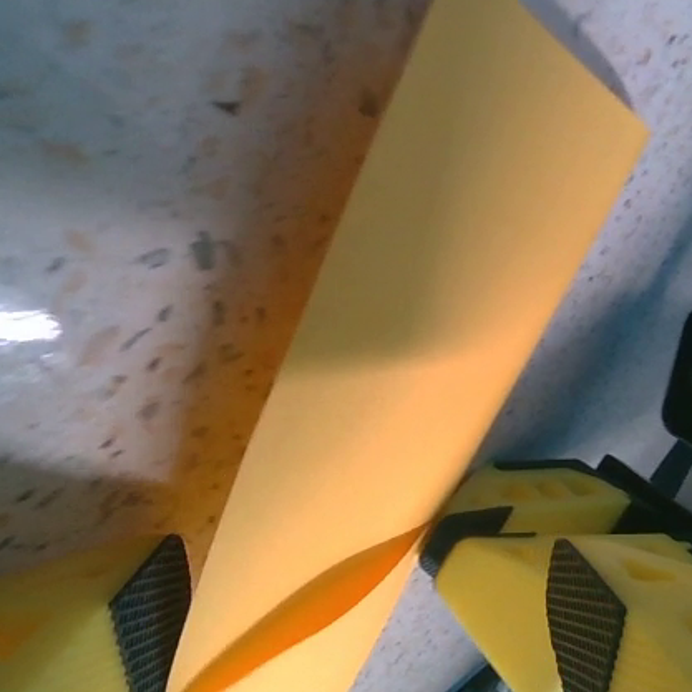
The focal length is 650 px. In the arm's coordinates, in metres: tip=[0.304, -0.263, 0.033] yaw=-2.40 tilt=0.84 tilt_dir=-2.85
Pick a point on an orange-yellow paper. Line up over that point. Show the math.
Orange-yellow paper: at (503, 155)
Going straight down, the gripper lands at: (303, 504)
Gap right in the image ≈ 0.046 m
Gap up in the image ≈ 0.040 m
Image right, in the arm's axes = (cos(yaw), sin(yaw)) = (cos(-2.40), sin(-2.40)) = (-0.737, -0.675)
Image up, in the arm's axes = (-sin(yaw), cos(yaw)) = (0.675, -0.737)
Move = gap right × image right + gap up × image up = 0.046 × (-0.737, -0.675) + 0.040 × (0.675, -0.737) = (-0.007, -0.061) m
Target = tip + move = (0.304, -0.263) + (-0.007, -0.061) = (0.297, -0.324) m
Distance to move = √((-0.007)² + (-0.061)²) = 0.061 m
Lined up before moving (within 0.02 m)? 0.061 ≥ 0.02, so no
